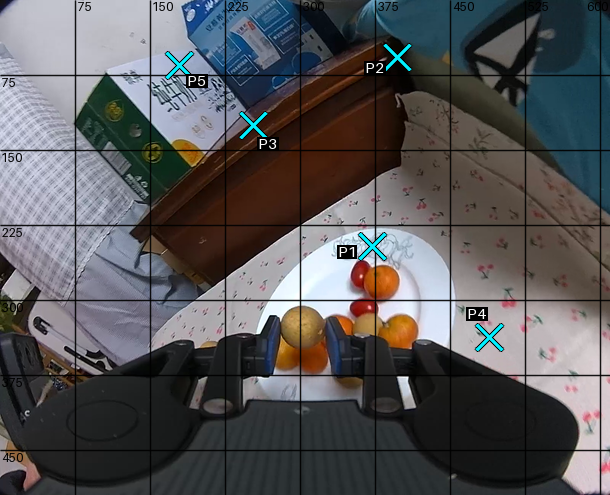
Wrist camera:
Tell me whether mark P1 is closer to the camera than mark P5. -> Yes.
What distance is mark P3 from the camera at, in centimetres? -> 32 centimeters.
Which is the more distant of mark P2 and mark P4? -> Mark P2.
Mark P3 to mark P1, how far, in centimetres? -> 20 centimeters.
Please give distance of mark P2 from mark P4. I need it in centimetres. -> 31 centimeters.
